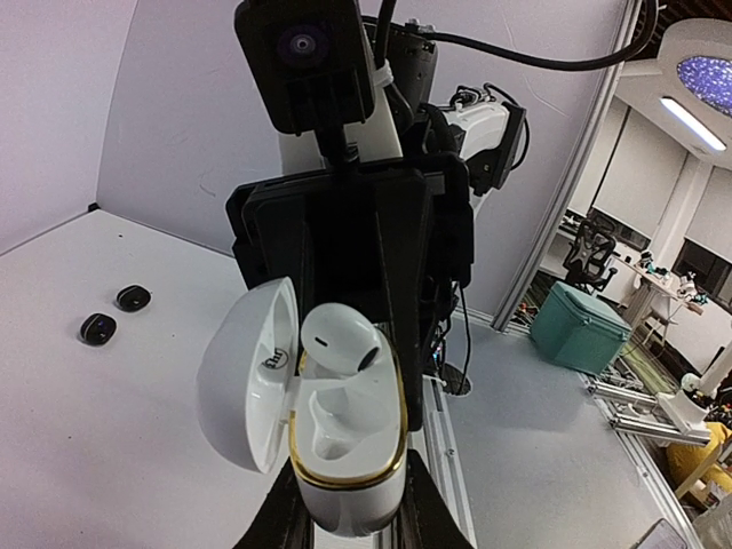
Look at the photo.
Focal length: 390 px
### Would a finger opening of 4 centimetres be too small for the white earbud? Return JSON.
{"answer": false}

### In the image, is the white charging case near column 344, row 422 up or down from the white earbud? Return JSON.
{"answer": "down"}

### what sideways direction should the lid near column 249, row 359 move in to be centred in the image horizontally? Return JSON.
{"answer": "right"}

### So if the lid near column 249, row 359 were to go to where the white earbud near column 339, row 336 is, what's that move in the camera's left/right, up/down and forward/back? (Unit: cm) Count right and down and forward as positive. Return JSON.
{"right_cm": 1.6, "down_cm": -0.3, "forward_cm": 1.2}

